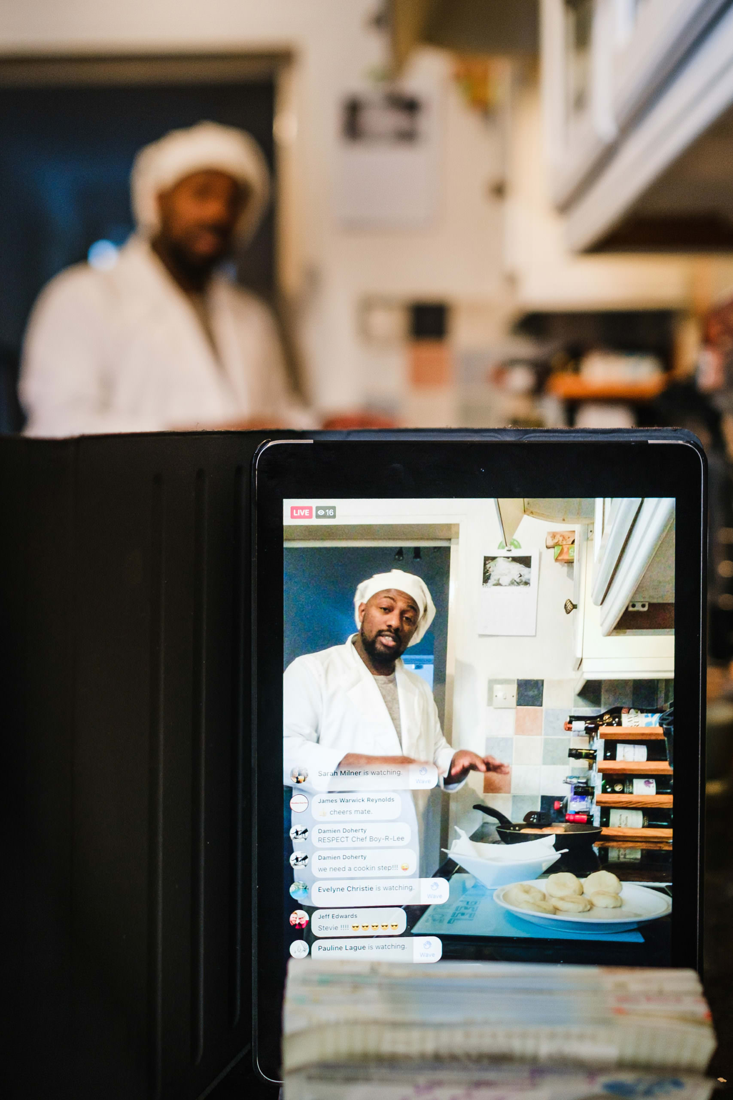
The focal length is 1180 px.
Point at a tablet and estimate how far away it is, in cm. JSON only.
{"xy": [477, 703], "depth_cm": 46.3}
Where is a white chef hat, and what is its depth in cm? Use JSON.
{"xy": [199, 158], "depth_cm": 193.4}
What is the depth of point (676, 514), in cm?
46.1
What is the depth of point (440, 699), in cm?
46.3
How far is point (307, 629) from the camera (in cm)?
46.3
